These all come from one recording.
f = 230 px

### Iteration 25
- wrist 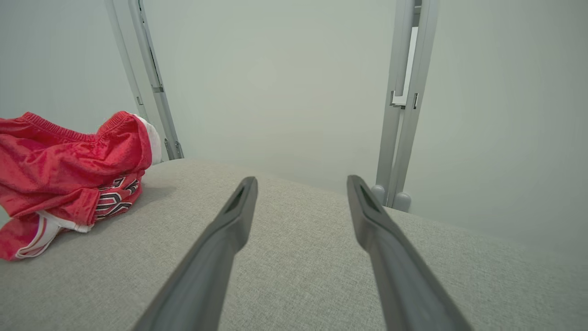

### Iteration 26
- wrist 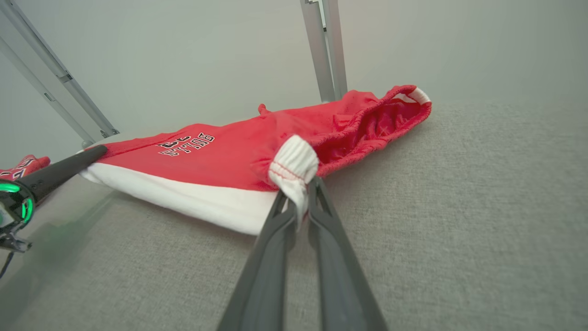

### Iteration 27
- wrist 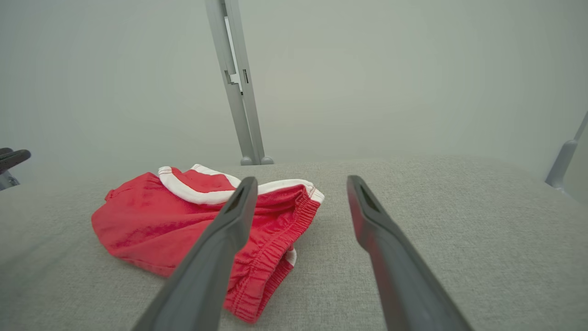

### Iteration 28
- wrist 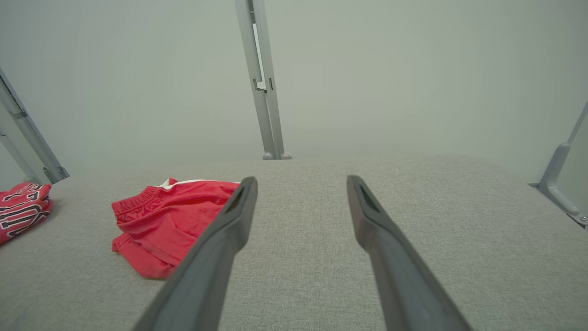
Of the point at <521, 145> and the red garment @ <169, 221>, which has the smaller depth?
red garment @ <169, 221>
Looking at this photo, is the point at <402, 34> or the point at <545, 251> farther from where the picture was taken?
point at <402, 34>
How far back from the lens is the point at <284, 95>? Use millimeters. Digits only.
723
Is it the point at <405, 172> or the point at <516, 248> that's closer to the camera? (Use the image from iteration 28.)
point at <516, 248>
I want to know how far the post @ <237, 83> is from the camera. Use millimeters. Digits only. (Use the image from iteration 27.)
625
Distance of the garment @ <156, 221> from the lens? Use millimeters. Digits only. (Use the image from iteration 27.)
222
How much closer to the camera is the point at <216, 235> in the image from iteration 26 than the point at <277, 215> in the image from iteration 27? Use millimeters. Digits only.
49
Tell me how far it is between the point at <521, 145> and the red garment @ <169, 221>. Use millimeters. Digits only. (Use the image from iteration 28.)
989
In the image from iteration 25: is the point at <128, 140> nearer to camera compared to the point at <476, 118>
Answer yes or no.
Yes.
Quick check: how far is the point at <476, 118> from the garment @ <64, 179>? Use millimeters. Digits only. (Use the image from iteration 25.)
721
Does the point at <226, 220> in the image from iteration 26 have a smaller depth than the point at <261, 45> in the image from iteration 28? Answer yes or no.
Yes.
